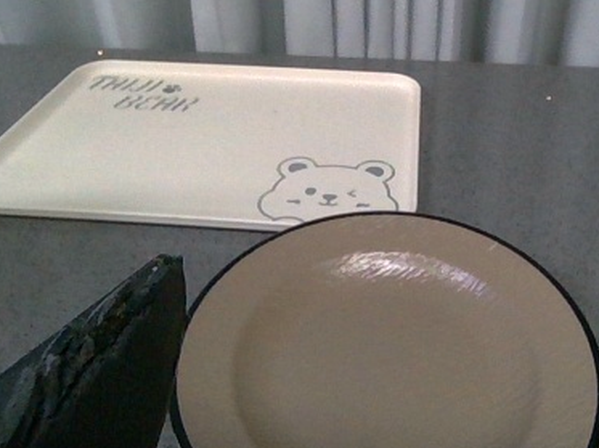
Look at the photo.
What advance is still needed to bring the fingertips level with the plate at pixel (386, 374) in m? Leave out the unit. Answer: 0.168
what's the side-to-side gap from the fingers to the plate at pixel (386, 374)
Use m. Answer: 0.004 to the left
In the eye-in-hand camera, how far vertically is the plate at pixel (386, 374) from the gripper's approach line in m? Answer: 0.229 down
